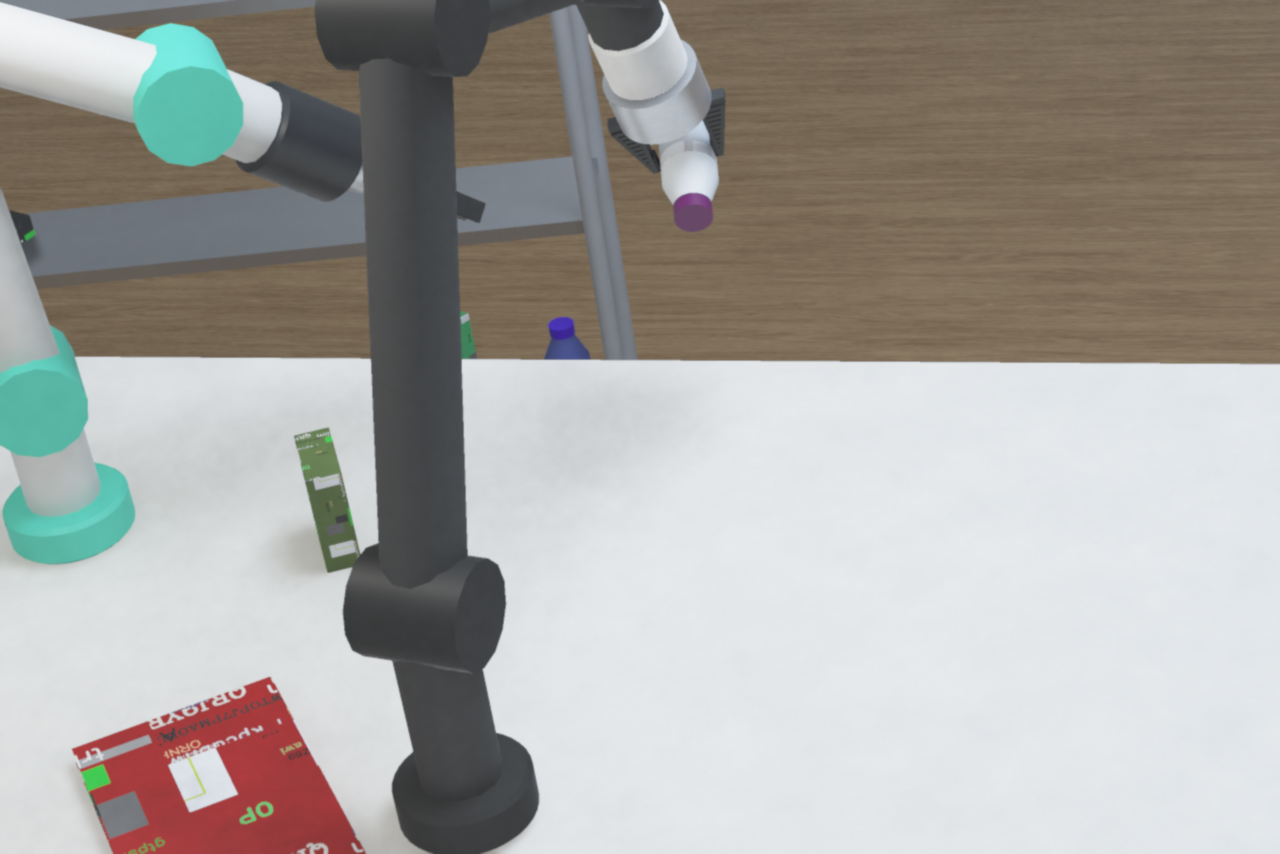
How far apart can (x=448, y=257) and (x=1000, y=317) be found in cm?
230.9

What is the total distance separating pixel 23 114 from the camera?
4.876 metres

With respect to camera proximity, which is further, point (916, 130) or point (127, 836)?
point (916, 130)

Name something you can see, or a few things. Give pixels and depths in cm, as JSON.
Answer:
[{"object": "box", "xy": [328, 499], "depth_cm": 201.6}]

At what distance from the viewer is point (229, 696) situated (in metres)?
1.913

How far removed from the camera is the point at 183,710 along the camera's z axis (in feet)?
6.255

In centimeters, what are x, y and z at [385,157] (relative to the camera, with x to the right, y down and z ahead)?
(-15.5, -16.4, 158.6)

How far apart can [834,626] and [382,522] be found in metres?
0.403

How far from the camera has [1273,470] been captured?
6.571ft

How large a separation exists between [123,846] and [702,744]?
0.404 metres

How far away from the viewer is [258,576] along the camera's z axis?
2061 millimetres

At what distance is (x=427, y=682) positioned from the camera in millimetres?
1696

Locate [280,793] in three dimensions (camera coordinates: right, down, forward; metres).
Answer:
(-0.250, 0.255, 1.814)

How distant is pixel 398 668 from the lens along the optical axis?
170.3 centimetres

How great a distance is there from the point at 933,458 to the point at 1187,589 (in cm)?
26.1

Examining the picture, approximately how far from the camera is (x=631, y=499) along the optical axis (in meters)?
2.082

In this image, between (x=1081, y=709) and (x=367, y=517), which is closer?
(x=1081, y=709)
